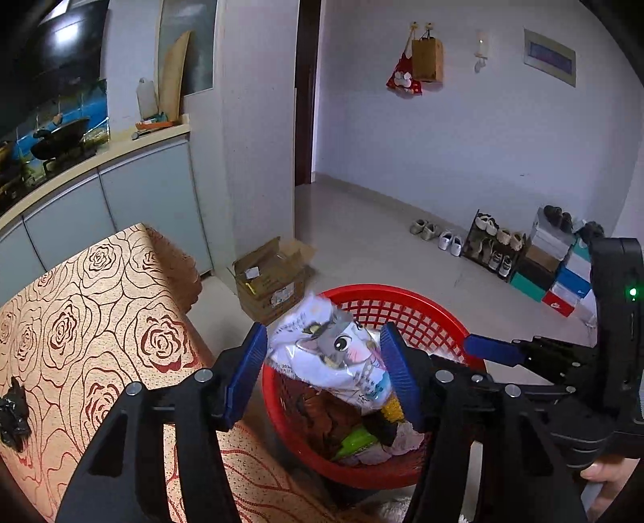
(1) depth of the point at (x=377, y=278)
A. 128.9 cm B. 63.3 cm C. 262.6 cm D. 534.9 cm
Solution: A. 128.9 cm
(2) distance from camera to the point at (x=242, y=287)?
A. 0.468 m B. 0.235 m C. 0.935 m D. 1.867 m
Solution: C. 0.935 m
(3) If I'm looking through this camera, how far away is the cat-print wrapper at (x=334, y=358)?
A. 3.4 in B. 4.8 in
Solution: B. 4.8 in
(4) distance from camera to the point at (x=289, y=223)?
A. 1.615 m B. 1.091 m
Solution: B. 1.091 m
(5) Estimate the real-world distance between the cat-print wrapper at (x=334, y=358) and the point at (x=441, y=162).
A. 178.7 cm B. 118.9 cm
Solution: A. 178.7 cm
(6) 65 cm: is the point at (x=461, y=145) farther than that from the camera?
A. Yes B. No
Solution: A. Yes
